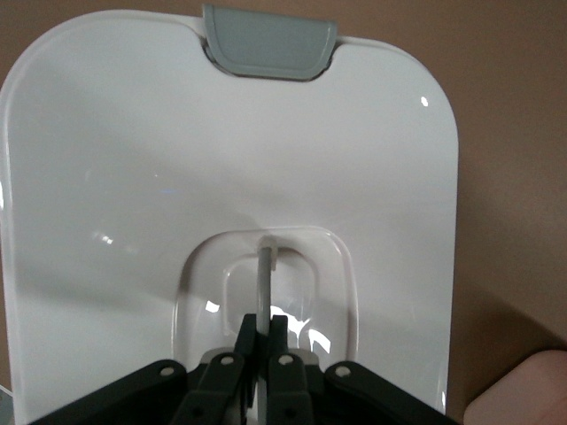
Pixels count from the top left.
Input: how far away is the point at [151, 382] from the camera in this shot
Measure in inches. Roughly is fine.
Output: 4 inches.
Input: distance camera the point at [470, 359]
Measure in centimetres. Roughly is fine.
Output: 50 centimetres.
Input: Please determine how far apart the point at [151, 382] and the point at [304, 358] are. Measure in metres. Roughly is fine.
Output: 0.05 metres.
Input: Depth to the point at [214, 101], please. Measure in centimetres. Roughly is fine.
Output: 18 centimetres.
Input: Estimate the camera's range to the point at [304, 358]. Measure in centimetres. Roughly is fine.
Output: 13 centimetres.
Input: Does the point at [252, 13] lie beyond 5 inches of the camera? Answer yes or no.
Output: Yes.
